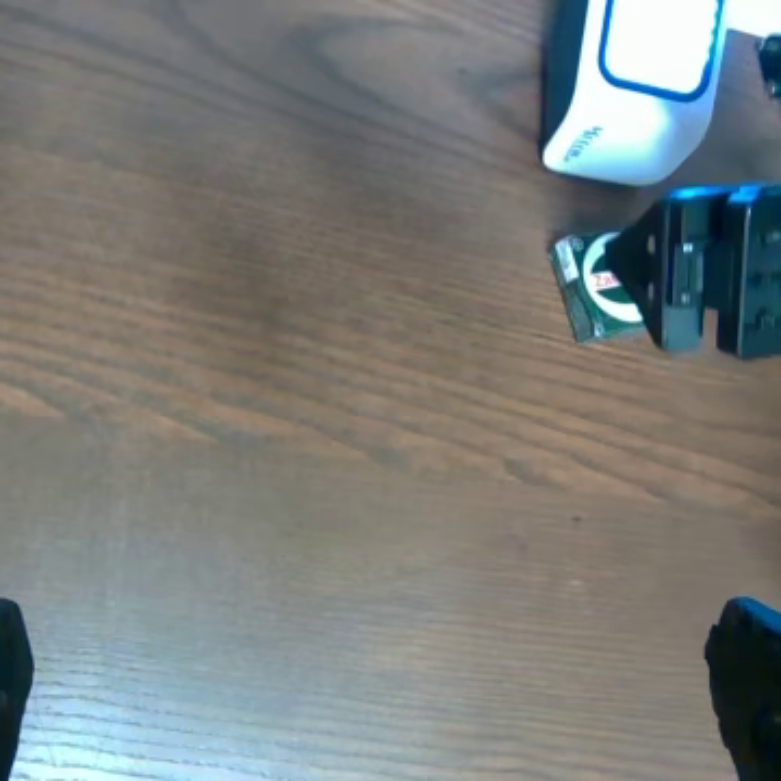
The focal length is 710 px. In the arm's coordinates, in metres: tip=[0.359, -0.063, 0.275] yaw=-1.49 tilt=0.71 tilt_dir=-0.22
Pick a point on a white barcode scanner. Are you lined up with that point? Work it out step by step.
White barcode scanner: pixel (634, 50)
Spot straight below the gripper: (226, 572)
Gap right in the picture ≈ 0.209 m
Gap up in the picture ≈ 0.290 m
Picture right, in the arm's axes = (cos(yaw), sin(yaw)) = (cos(-1.49), sin(-1.49)) = (0.081, -0.997)
Picture up, in the arm's axes = (-sin(yaw), cos(yaw)) = (0.997, 0.081)
Move = gap right · picture right + gap up · picture up = 0.209 · (0.081, -0.997) + 0.290 · (0.997, 0.081) = (0.306, -0.185) m
New position = tip + move = (0.359, -0.063) + (0.306, -0.185) = (0.665, -0.248) m
Length of the move = √(0.306² + (-0.185)²) = 0.358 m
Lined up (within 0.02 m)? 0.358 ≥ 0.02, so no
